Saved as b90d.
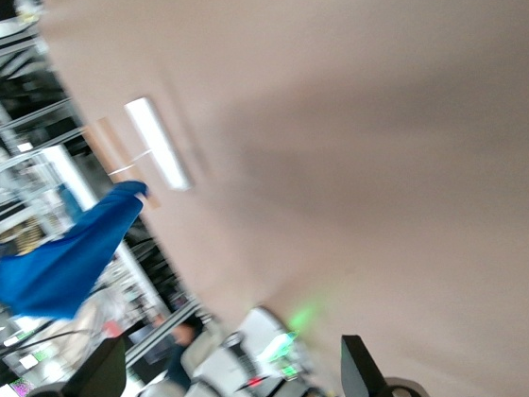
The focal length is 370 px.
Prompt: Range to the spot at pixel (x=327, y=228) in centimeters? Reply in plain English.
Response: It's roughly 55.5 cm from the lens.

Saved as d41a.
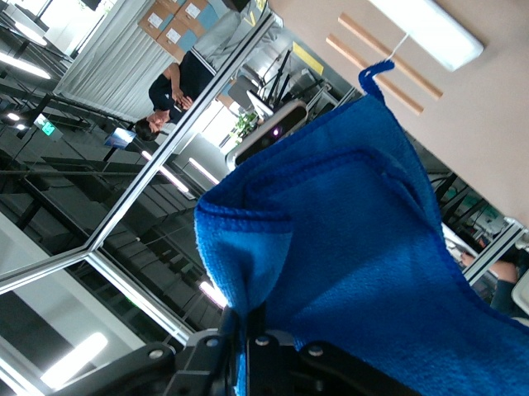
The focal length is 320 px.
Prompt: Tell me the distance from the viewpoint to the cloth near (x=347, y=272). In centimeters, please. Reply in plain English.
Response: About 15.3 cm from the camera.

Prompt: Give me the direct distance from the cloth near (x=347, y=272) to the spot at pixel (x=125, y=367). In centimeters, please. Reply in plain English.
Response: I'd say 10.1 cm.

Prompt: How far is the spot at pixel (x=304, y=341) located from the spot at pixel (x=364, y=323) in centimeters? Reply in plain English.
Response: Roughly 2.9 cm.

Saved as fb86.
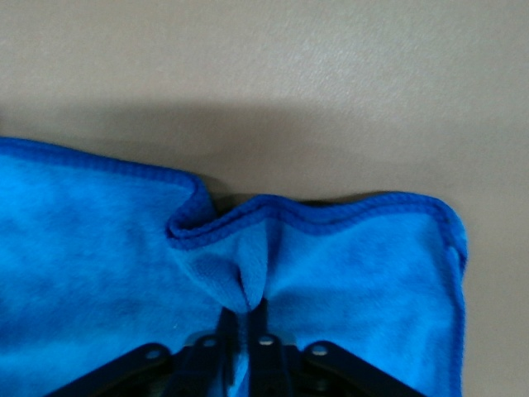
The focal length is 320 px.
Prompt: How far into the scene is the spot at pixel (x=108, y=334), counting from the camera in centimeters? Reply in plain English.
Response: About 15.4 cm from the camera.

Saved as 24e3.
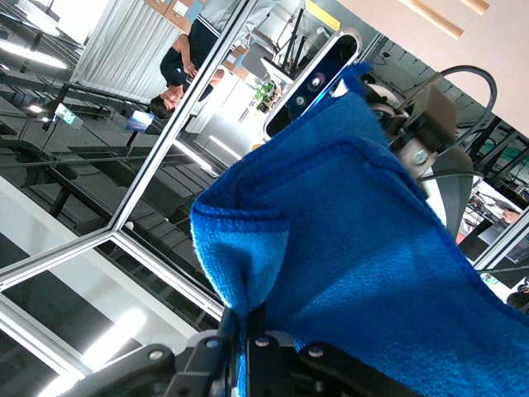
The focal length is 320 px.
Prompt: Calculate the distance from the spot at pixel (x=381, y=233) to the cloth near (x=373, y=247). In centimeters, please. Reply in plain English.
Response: Straight line: 0.8 cm.

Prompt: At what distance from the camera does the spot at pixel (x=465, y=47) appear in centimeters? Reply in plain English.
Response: It's 74.6 cm away.

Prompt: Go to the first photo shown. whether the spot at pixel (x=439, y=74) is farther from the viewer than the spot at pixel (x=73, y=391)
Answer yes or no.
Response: Yes

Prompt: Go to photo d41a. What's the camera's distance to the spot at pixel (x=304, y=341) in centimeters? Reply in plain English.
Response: Roughly 14.5 cm from the viewpoint.

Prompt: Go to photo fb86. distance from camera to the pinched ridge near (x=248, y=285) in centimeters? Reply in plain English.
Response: Roughly 13.7 cm from the viewpoint.

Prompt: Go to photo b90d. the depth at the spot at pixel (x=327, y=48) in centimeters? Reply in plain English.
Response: Roughly 38.1 cm from the viewpoint.

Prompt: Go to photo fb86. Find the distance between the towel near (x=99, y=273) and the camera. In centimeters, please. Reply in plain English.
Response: It's roughly 14.9 cm from the lens.

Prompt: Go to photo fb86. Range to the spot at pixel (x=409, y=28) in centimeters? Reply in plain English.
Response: Approximately 12.4 cm.

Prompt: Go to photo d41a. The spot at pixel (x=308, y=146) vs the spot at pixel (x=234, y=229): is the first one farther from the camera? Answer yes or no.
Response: Yes

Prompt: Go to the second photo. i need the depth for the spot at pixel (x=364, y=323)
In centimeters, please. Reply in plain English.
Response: The spot at pixel (x=364, y=323) sits about 14.7 cm away.

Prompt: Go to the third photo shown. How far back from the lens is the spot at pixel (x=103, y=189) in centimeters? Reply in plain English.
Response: About 13.9 cm.

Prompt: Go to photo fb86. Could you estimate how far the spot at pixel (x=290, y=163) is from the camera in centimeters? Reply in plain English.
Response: The spot at pixel (x=290, y=163) sits about 14.0 cm away.

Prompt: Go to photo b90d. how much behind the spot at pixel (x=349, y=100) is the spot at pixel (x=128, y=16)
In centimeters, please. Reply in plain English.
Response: Estimated 23.8 cm.

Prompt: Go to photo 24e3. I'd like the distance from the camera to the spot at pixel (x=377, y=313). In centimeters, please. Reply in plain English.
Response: Roughly 14.4 cm from the viewpoint.

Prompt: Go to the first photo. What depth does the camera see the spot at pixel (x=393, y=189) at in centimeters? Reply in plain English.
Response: Roughly 42.2 cm.

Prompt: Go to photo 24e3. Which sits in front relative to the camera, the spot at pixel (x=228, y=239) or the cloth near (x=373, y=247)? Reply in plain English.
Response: The spot at pixel (x=228, y=239), I think.

